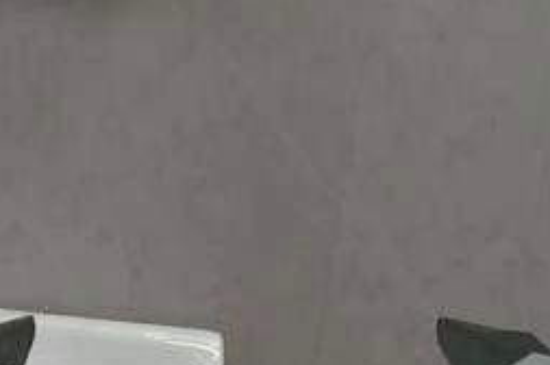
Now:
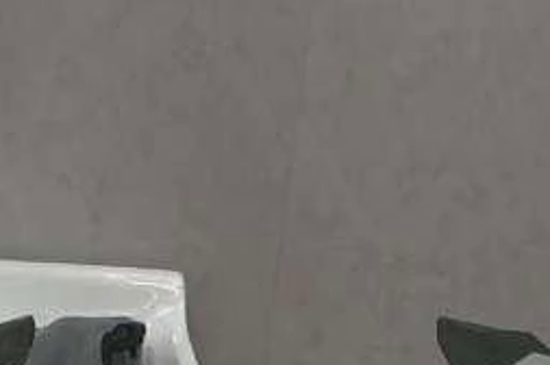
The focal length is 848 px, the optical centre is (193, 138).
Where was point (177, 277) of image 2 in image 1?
[216, 338]
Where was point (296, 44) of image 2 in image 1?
[347, 103]
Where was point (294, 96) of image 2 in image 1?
[343, 156]
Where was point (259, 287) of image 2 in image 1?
[302, 350]
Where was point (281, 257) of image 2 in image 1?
[325, 320]
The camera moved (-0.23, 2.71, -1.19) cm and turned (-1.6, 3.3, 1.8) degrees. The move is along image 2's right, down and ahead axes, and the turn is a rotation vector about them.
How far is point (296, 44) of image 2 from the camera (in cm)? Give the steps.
Match in image 1: (347, 103)
Lens distortion: small
Corrected for the turn = (347, 103) rotated by (1.6, -3.3, -1.8) degrees = (296, 76)
Parallax in y = 76 - 44 = 32 px
Pixels from centre = 76 - 138 = -62 px
Depth = (focal length × move down - pixels from centre × move ahead) / parallax = (848 × 2.71 - (-62) × (-1.19)) / 32 = (2298.08 - 73.78) / 32 = 2224.3 / 32 = 69.5 cm
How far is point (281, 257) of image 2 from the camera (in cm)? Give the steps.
Match in image 1: (325, 320)
Lens distortion: small
Corrected for the turn = (325, 320) rotated by (1.6, -3.3, -1.8) degrees = (280, 291)
Parallax in y = 291 - 257 = 34 px
Pixels from centre = 291 - 138 = 153 px
Depth = (focal length × move down - pixels from centre × move ahead) / parallax = (848 × 2.71 - 153 × (-1.19)) / 34 = (2298.08 - (-182.07)) / 34 = 2480.15 / 34 = 72.9 cm
